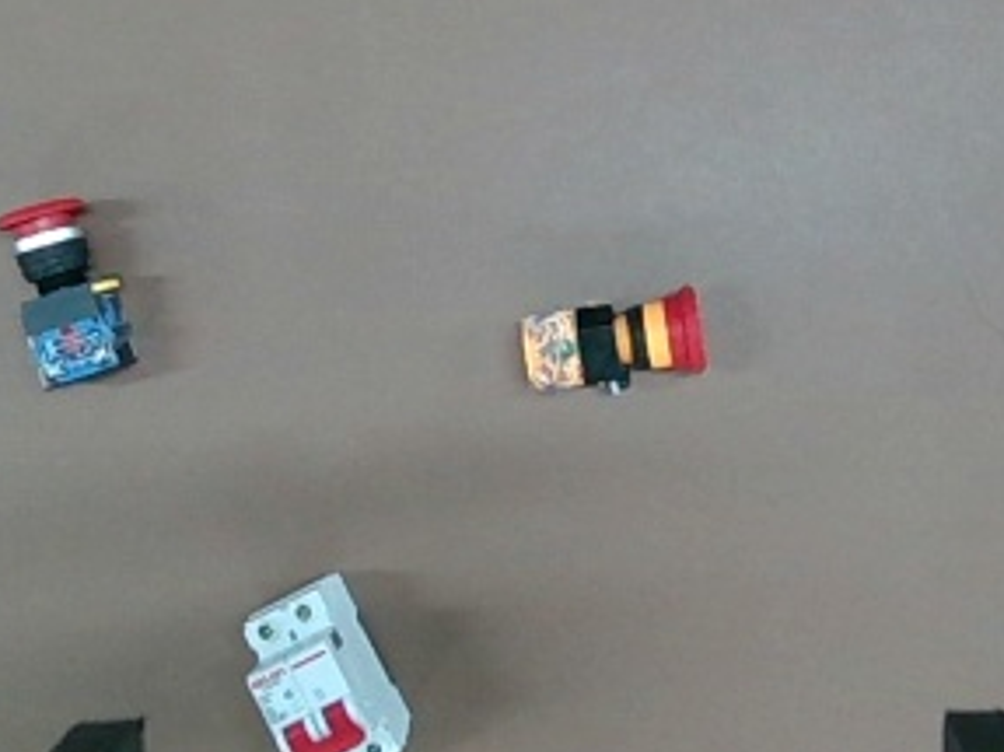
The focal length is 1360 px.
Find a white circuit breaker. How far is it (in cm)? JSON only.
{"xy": [334, 711], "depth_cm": 53.5}
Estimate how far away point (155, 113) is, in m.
0.604
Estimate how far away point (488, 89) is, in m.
0.607
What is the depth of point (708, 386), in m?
0.605
